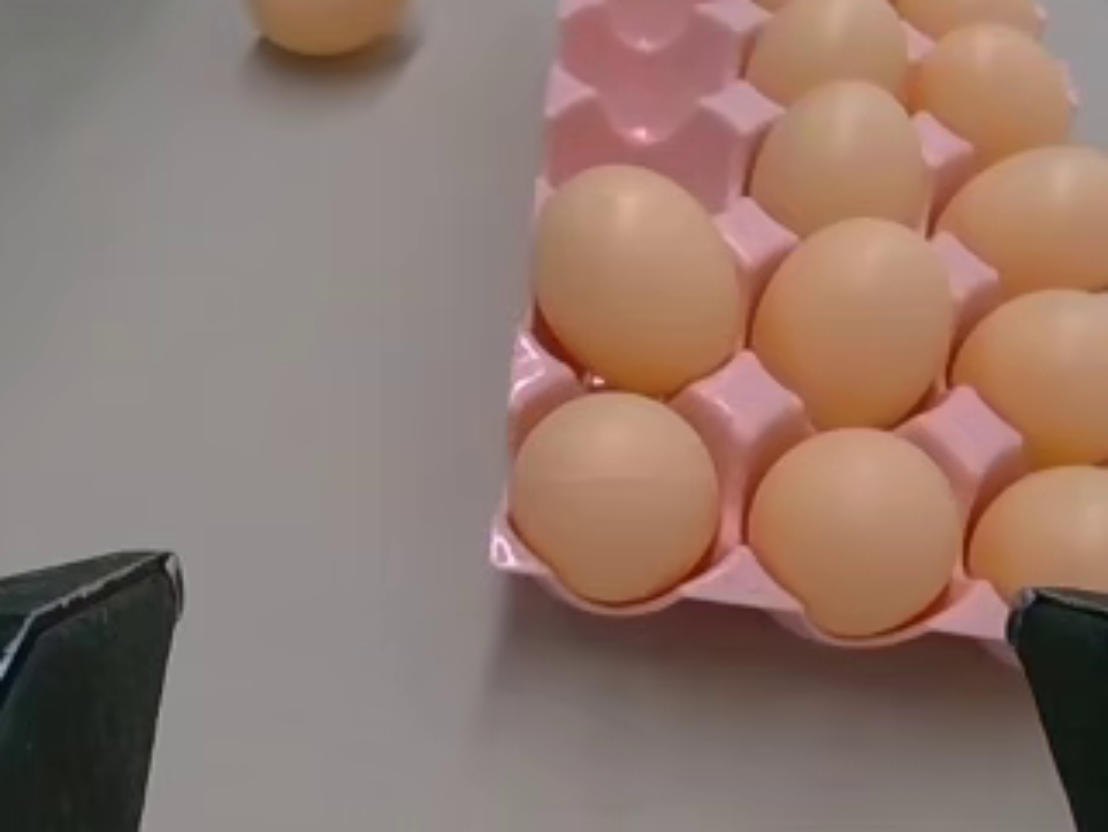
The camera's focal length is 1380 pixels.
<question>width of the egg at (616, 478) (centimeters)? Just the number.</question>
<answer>3.6</answer>
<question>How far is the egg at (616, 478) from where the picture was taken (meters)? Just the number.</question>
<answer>0.242</answer>
